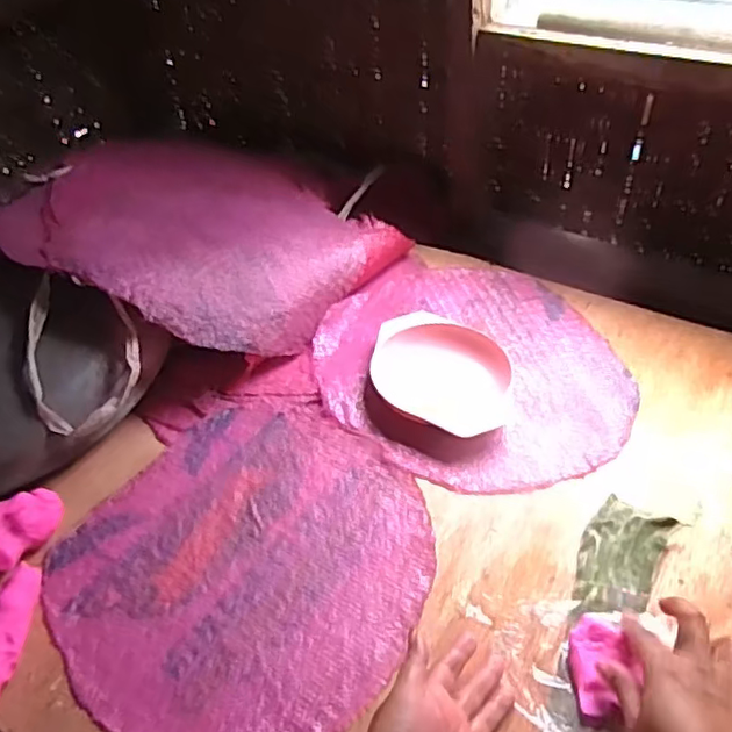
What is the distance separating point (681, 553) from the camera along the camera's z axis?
61.8 centimetres

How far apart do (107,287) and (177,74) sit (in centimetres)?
76.5

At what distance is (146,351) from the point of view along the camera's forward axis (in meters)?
0.745

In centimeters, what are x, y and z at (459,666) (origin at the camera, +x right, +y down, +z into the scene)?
(6.8, 22.0, 51.1)

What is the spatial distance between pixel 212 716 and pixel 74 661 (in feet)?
0.413

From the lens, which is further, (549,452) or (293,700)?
(549,452)

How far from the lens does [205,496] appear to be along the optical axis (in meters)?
0.671

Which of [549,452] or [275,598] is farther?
[549,452]

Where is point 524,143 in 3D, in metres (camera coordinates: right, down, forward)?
(0.222, -0.312, 1.006)

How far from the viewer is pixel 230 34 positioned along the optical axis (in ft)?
3.889

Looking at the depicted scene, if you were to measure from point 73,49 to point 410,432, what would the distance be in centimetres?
101.6

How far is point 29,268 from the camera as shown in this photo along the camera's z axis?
0.734 metres

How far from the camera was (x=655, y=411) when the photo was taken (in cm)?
73.6

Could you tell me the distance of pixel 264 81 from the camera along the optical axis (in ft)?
3.910

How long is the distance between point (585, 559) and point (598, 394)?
0.204 m

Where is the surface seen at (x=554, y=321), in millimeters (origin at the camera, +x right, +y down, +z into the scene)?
(224, -53, 849)

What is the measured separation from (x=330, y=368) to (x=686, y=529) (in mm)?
387

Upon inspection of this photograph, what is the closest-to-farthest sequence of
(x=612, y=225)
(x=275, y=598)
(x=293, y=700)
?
(x=293, y=700), (x=275, y=598), (x=612, y=225)

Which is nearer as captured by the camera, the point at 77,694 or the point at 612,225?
the point at 77,694

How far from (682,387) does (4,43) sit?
3.888 feet

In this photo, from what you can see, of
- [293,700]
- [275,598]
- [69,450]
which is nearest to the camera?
[293,700]

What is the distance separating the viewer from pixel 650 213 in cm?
97.2

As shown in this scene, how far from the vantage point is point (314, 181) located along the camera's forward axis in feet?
3.388
